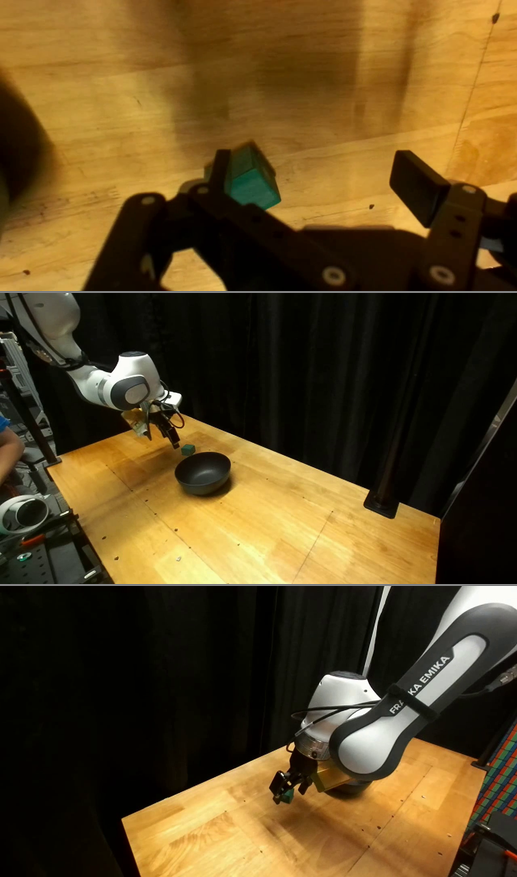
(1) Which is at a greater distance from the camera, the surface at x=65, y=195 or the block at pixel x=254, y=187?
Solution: The surface at x=65, y=195.
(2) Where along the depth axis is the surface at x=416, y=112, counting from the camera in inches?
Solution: 8.3 in.
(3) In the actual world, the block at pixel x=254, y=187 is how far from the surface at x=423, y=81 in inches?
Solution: 5.3 in.
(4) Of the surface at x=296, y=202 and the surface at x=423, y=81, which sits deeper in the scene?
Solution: The surface at x=296, y=202.
